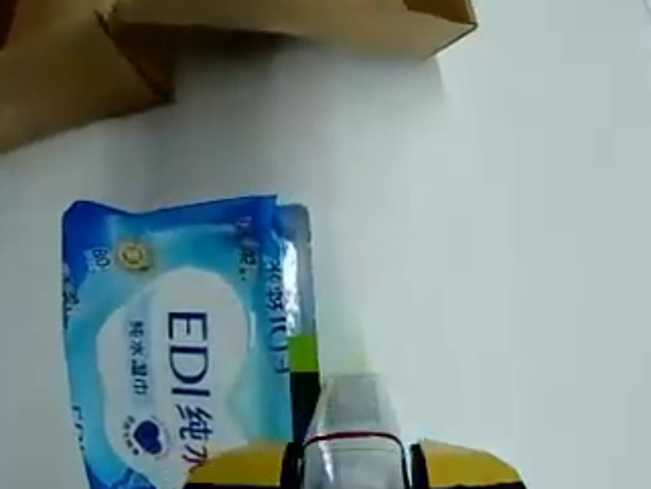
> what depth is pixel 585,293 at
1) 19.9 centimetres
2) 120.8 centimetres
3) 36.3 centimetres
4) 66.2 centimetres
1
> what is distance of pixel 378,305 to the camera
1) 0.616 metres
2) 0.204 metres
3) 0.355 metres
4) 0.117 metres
2
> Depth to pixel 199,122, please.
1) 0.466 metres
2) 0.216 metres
2
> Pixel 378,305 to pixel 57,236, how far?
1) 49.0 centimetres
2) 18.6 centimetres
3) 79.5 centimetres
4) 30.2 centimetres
2
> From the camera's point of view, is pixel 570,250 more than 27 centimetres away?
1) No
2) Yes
1
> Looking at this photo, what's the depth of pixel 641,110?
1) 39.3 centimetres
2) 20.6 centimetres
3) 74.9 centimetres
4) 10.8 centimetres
2
